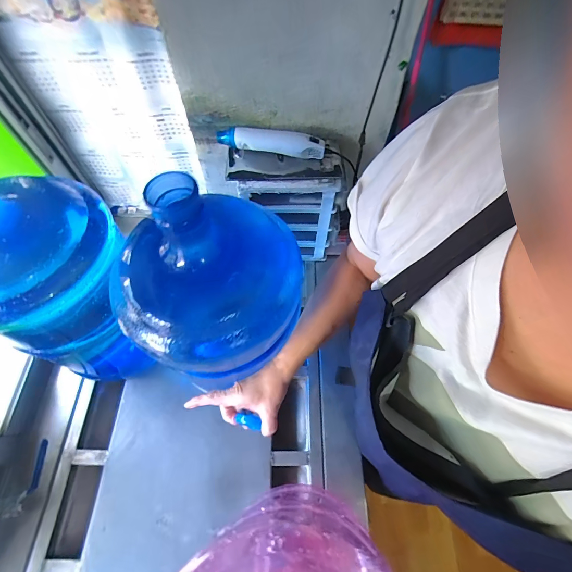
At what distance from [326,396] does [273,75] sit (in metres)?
0.635

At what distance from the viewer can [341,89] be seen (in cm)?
61.1

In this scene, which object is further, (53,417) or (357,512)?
(53,417)

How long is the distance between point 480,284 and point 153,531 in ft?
2.237

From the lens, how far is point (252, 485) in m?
0.597

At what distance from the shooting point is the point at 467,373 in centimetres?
22.7

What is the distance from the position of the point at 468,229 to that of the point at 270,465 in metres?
0.584

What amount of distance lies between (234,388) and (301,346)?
0.391 ft

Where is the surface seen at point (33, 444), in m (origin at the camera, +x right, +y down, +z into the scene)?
(-0.514, 0.323, 0.633)

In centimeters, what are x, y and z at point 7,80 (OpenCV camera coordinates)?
(-52.2, -38.5, 58.2)

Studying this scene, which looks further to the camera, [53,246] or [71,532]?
[71,532]

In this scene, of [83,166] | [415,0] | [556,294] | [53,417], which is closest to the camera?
[556,294]

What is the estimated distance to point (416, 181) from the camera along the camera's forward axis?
238 millimetres

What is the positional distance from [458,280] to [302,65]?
55.2 centimetres

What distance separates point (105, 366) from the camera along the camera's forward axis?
0.609m

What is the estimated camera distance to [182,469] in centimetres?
60.5

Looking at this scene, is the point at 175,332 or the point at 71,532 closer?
the point at 175,332

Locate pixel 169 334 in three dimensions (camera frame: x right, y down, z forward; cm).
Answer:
(-13.2, 5.5, 35.2)

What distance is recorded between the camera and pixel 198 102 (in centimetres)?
60.8

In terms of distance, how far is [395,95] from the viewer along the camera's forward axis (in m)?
0.613

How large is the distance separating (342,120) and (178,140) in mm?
375

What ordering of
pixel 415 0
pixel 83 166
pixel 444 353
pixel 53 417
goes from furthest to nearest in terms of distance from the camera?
1. pixel 83 166
2. pixel 53 417
3. pixel 415 0
4. pixel 444 353

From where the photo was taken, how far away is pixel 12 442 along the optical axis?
2.000ft
